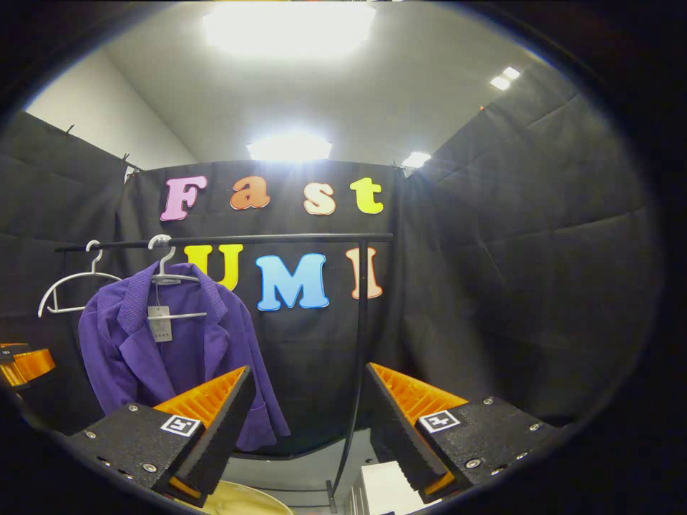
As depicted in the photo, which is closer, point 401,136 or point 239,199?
point 239,199

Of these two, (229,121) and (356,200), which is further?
(229,121)

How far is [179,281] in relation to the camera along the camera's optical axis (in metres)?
0.411

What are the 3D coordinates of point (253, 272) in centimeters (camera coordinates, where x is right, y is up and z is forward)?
(-49.1, -9.1, 119.1)

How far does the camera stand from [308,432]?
1.010m

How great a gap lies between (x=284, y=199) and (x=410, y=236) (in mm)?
831

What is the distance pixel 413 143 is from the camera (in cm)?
329.2

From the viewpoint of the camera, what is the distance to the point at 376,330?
4.238ft

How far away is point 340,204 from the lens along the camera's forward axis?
1.440 m

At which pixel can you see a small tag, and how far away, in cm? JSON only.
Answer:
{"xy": [160, 323], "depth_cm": 35.2}

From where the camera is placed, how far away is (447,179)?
1.048 m

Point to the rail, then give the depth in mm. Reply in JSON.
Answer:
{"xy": [278, 238], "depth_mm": 488}

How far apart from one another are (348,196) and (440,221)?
625 mm

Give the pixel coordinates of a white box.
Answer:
[386, 492]

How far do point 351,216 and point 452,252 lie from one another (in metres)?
0.677

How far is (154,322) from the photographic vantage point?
338 millimetres

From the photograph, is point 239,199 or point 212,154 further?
point 212,154

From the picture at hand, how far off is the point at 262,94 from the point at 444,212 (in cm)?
249.1

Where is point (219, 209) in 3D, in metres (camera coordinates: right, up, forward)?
(-0.744, 0.343, 1.223)

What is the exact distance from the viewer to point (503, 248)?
2.300 ft

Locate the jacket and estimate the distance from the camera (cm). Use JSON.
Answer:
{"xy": [170, 365], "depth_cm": 35.2}
